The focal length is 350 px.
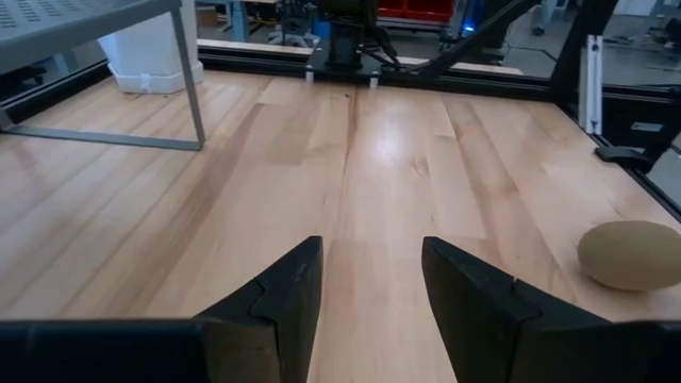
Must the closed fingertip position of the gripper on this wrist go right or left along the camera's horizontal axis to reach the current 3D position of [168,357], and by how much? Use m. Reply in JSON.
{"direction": "left", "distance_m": 0.028}

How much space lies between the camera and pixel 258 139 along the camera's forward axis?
1.333 feet

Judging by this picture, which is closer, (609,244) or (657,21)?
(609,244)

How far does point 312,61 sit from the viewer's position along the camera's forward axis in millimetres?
583

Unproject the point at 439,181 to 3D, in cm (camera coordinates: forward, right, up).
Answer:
(36.2, 10.1, 1.4)

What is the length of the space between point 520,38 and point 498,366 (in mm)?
4134

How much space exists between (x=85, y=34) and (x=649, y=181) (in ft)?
1.782

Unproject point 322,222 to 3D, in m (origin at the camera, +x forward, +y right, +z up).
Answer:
(0.299, -0.018, -0.025)

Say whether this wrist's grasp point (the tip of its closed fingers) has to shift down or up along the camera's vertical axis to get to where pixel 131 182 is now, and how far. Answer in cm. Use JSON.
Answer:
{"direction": "up", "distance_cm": 3.1}

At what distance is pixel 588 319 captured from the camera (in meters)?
0.058

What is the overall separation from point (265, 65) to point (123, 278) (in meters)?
0.441

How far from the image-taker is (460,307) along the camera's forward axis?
0.262ft

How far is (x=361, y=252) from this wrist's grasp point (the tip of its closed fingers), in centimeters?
16.7

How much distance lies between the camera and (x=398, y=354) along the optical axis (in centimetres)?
20.9

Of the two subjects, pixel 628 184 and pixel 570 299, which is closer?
pixel 570 299

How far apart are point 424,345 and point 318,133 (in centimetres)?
28.5

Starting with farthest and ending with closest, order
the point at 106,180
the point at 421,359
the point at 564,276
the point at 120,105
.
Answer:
the point at 120,105 → the point at 106,180 → the point at 564,276 → the point at 421,359

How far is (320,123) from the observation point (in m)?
0.451

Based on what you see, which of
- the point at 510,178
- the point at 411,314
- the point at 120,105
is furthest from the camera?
the point at 120,105

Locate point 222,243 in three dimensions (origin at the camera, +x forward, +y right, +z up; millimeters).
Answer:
(272, -95, -38)

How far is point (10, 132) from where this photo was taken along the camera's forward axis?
38.1 cm

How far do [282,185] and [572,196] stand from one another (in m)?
0.300

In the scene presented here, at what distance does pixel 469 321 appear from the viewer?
75 millimetres

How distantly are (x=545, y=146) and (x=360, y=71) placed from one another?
295mm

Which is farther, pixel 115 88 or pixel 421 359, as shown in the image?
pixel 115 88

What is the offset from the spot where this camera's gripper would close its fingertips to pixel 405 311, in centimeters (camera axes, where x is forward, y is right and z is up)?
(12.4, 3.2, -6.0)

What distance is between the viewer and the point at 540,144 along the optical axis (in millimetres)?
449
